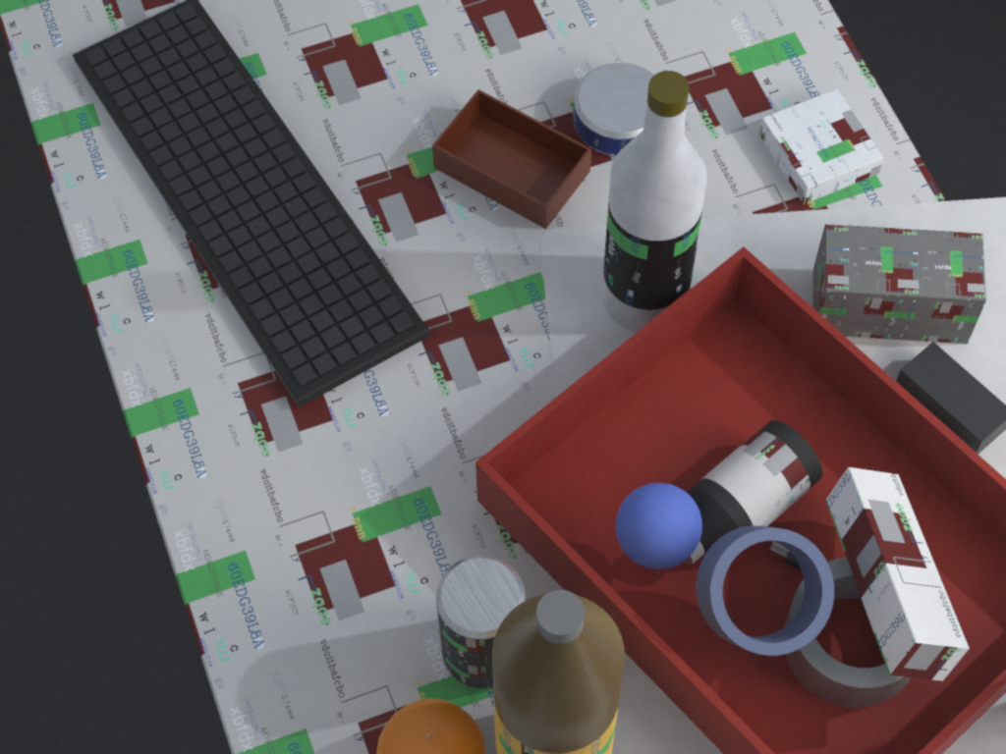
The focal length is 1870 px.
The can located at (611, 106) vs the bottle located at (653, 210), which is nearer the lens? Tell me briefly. The bottle, by the look of it.
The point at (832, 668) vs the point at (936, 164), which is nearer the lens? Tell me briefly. The point at (832, 668), by the look of it.
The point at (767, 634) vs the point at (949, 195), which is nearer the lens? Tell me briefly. The point at (767, 634), by the look of it.
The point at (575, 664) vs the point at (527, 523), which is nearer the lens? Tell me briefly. The point at (575, 664), by the look of it.
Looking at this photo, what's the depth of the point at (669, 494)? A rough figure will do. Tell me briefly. Around 1.4 m.
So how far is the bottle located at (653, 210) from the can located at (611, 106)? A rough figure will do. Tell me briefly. ~0.3 m
